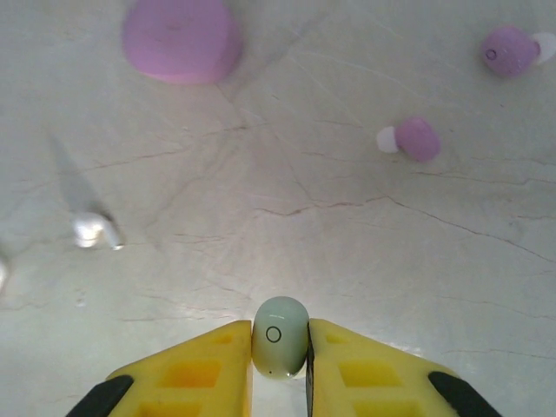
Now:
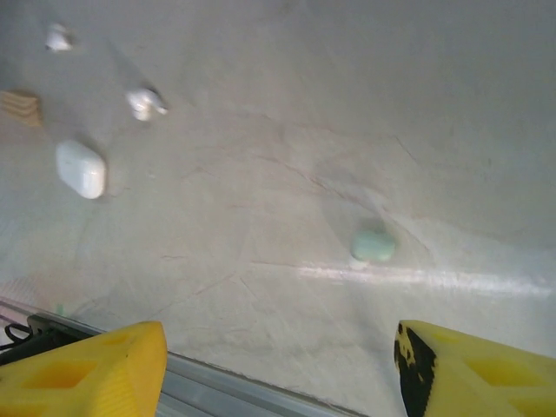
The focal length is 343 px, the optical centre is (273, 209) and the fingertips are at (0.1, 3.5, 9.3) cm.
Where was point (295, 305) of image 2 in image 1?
out of view
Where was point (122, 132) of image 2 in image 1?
[47, 242]
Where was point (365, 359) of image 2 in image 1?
out of view
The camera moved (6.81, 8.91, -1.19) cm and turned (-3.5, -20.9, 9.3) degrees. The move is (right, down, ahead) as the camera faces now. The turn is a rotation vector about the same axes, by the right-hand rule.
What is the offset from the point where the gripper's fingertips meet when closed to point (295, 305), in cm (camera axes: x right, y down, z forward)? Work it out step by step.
Same point in image 1: out of view, so can't triangulate
Depth by eye: about 21.6 cm
Right of the camera = (x - centre x) * depth / focal length = (295 - 273) * 21.6 / 343 = 1.4 cm
Down from the camera = (y - centre y) * depth / focal length = (305 - 209) * 21.6 / 343 = 6.0 cm
Offset = (right, down, depth) - fingertips = (1.4, 6.0, 21.6) - (0.1, 3.5, 9.3) = (1.3, 2.5, 12.3) cm
Is that point where the fingertips would close? no
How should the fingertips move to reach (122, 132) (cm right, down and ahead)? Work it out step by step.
Same point in image 1: (47, 242)
Lens distortion: small
With the camera's turn undone = (47, 242) rotated by (3.5, 20.9, -9.3) degrees = (203, 239)
Parallax in y = 239 - 132 = 107 px
Pixels from centre = 239 - 209 = 30 px
Depth = (focal length * move down - pixels from centre * move ahead) / parallax = (343 * 8.91 - 30 * (-1.19)) / 107 = (3056.13 - (-35.7)) / 107 = 3091.83 / 107 = 28.9 cm
Right of the camera: about -12.9 cm
Down from the camera: about -6.6 cm
Offset = (right, down, depth) - fingertips = (-12.9, -6.6, 28.9) - (0.1, 3.5, 9.3) = (-13.0, -10.1, 19.6) cm
Is that point where the fingertips would close? no
